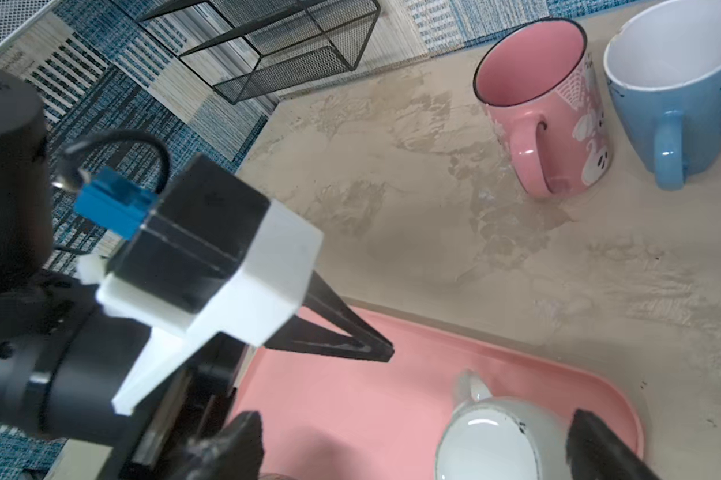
Right or left: which way would the handle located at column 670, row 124 need to move to be horizontally centred in the frame? Format: JSON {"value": "left"}
Answer left or right: which side of the pink tray located at column 355, row 419 is the hand on in the photo? Format: JSON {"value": "right"}
On the screen, to get to the handle, which vertical direction does the pink tray located at column 355, row 419 need to take? Format: JSON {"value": "up"}
